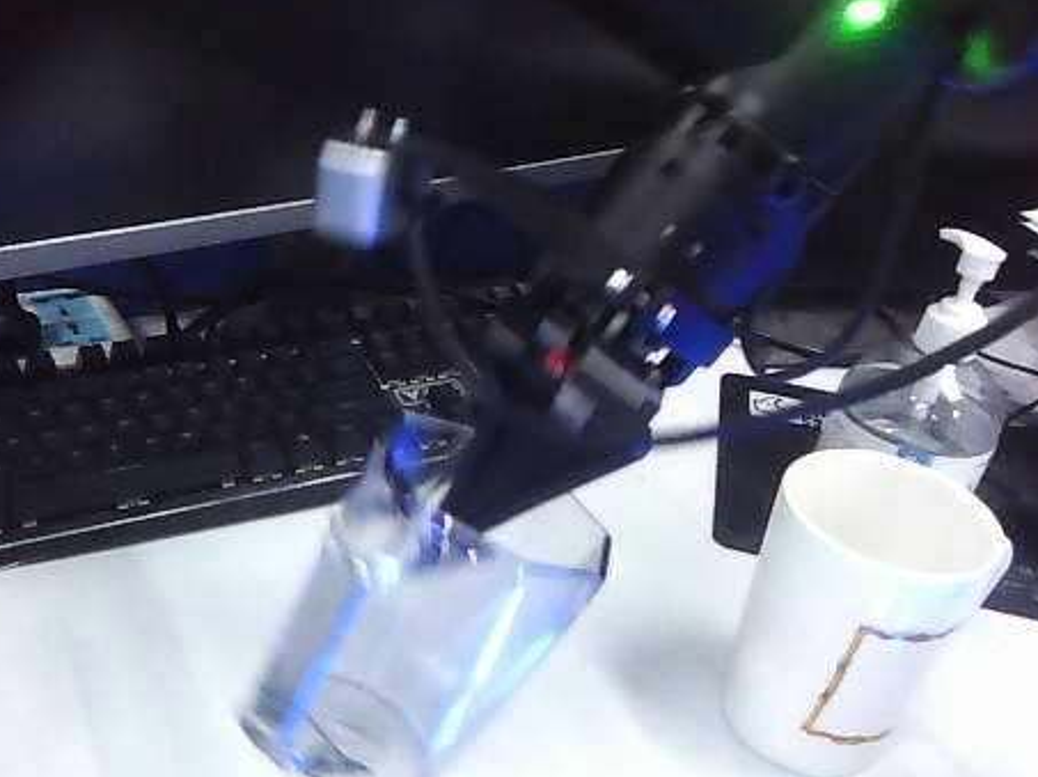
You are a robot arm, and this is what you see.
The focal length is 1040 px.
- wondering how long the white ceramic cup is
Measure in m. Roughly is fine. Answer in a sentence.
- The object referred to as the white ceramic cup is roughly 0.14 metres long.
